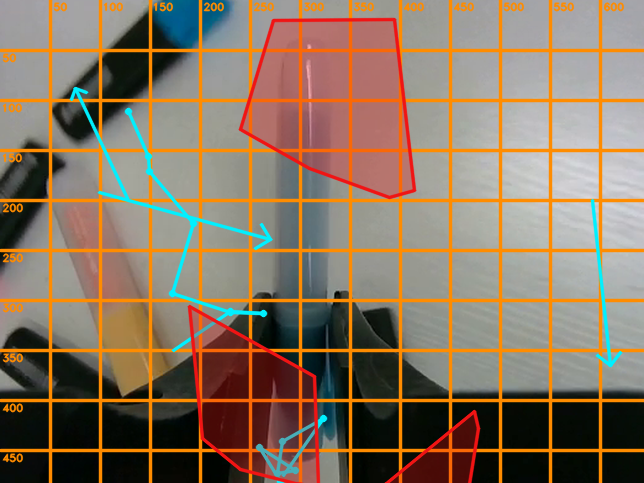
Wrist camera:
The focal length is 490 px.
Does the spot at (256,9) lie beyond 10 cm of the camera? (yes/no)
yes
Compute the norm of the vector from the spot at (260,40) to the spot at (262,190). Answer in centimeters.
Between the spot at (260,40) and the spot at (262,190), the distance is 7.1 cm.
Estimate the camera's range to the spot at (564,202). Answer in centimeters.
From the viewpoint of this photo, the spot at (564,202) is 19.7 cm away.
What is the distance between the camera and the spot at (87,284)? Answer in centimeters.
In camera coordinates, the spot at (87,284) has a depth of 22.5 cm.
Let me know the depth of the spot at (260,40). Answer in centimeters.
The distance between the lens and the spot at (260,40) is 22.6 cm.
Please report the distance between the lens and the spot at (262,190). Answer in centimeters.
The distance between the lens and the spot at (262,190) is 22.3 cm.
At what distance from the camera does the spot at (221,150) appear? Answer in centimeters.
The camera sees the spot at (221,150) at a depth of 22.7 cm.
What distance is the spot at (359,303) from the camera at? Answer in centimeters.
The spot at (359,303) lies at roughly 21.1 cm from the camera.
